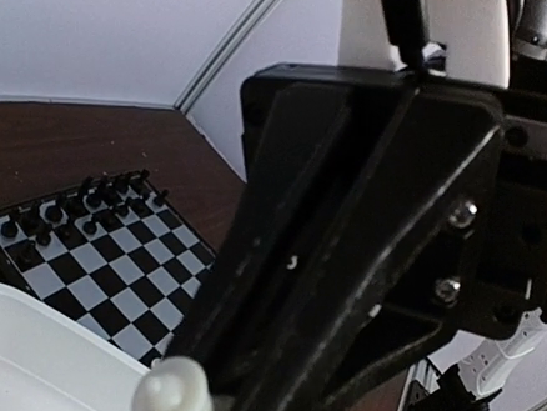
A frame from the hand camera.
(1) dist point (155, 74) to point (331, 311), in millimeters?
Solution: It's about 798 millimeters.
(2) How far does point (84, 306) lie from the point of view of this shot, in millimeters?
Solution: Its depth is about 353 millimeters.
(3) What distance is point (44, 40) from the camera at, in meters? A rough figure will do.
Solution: Point (44, 40) sits about 0.51 meters away.
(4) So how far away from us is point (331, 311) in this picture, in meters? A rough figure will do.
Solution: Roughly 0.06 meters.
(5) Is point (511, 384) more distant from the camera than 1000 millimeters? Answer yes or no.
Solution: no
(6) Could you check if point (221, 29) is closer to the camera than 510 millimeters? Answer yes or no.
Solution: no
